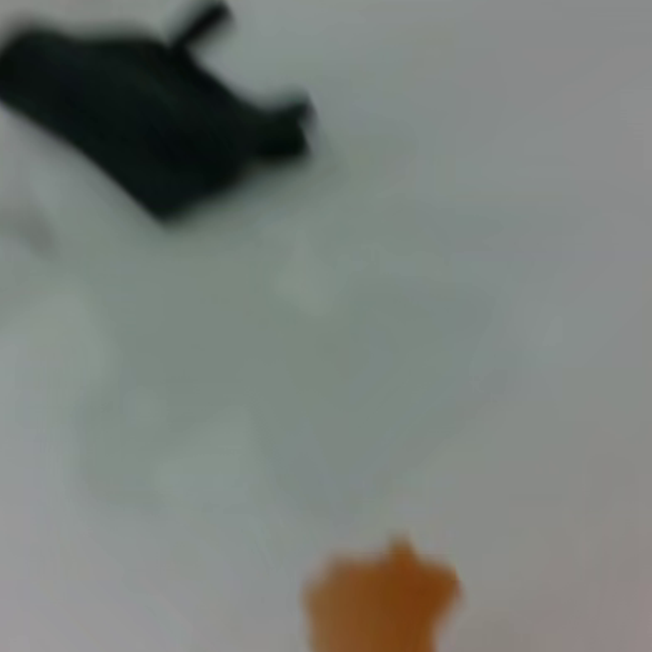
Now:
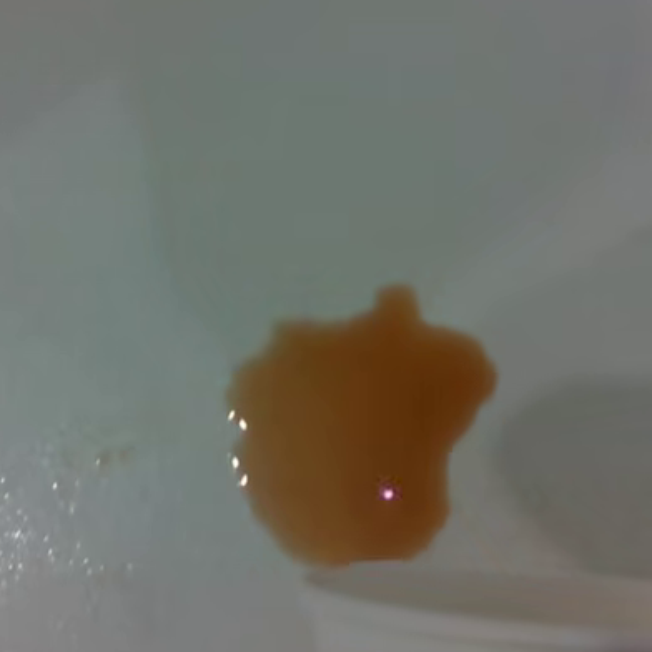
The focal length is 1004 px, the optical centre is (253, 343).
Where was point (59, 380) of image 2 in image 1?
[210, 604]
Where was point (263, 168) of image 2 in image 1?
[334, 480]
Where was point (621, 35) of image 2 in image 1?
[544, 405]
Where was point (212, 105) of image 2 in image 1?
[303, 445]
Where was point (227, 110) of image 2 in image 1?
[312, 447]
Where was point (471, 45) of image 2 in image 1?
[455, 411]
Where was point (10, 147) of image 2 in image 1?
[187, 469]
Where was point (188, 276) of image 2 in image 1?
[289, 542]
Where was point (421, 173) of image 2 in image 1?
[429, 482]
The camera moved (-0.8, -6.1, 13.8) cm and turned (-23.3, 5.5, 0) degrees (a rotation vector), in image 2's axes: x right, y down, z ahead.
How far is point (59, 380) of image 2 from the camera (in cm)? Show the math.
In image 1: (210, 604)
Lens distortion: small
With the camera's turn undone = (210, 604) rotated by (23.3, -5.5, 0) degrees = (113, 189)
Parallax in y = 189 − 380 = -191 px
Pixels from centre = 189 − 343 = -154 px
Depth = (focal length × move down − pixels from centre × move ahead) ÷ parallax = (1004 × (-6.1) − (-154) × 13.8) ÷ (-191) = (-6124.4 − (-2125.2)) ÷ (-191) = -3999.2 ÷ (-191) = 20.9 cm
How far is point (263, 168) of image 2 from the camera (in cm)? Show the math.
In image 1: (334, 480)
Lens distortion: small
With the camera's turn undone = (334, 480) rotated by (23.3, -5.5, 0) degrees = (237, 64)
Parallax in y = 64 − 168 = -104 px
Pixels from centre = 64 − 343 = -279 px
Depth = (focal length × move down − pixels from centre × move ahead) ÷ parallax = (1004 × (-6.1) − (-279) × 13.8) ÷ (-104) = (-6124.4 − (-3850.2)) ÷ (-104) = -2274.2 ÷ (-104) = 21.9 cm
